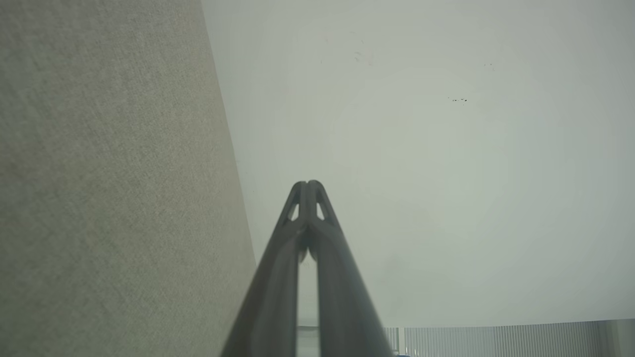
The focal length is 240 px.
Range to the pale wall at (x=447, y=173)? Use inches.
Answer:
24.6 in
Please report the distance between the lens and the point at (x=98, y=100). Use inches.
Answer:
6.0 in
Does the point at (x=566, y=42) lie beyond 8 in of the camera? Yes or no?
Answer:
yes
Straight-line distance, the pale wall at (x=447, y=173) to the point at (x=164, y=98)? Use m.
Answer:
0.631 m
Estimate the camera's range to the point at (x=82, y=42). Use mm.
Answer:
140 mm
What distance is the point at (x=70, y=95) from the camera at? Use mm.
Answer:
134 mm
